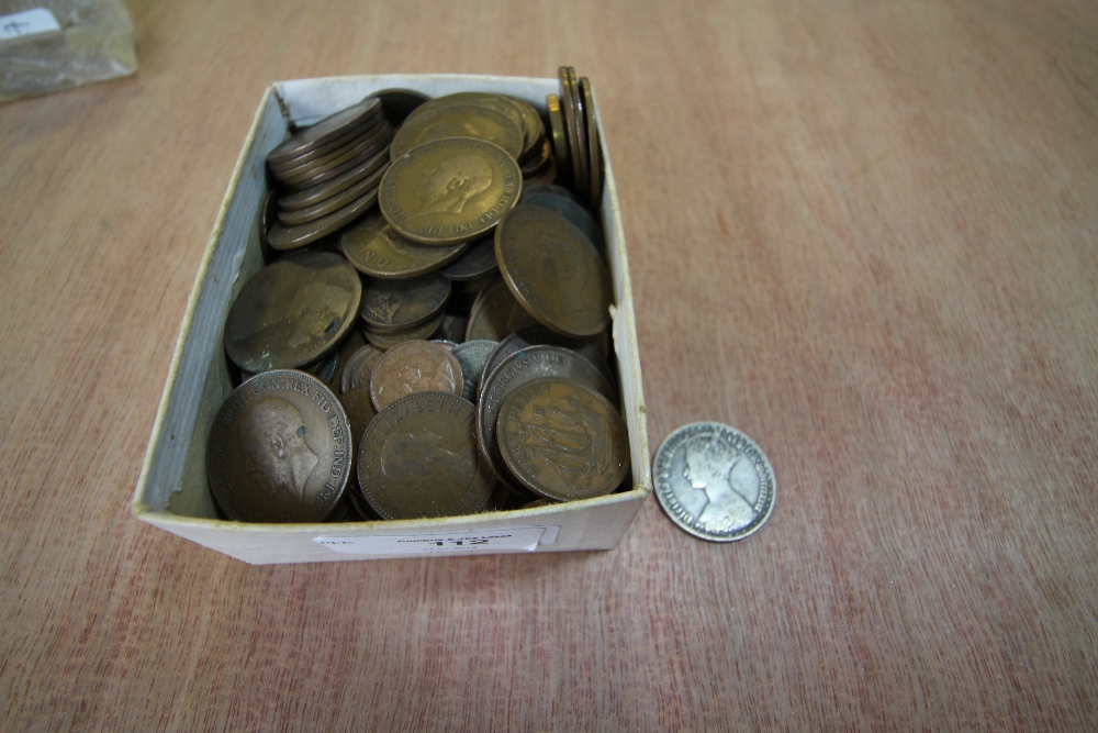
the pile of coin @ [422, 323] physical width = 99 mm
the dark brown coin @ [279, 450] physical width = 31 mm
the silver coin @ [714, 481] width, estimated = 31 mm
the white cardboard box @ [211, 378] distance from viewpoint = 173 mm
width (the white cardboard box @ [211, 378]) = 99 mm
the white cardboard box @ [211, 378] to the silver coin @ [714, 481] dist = 115 mm
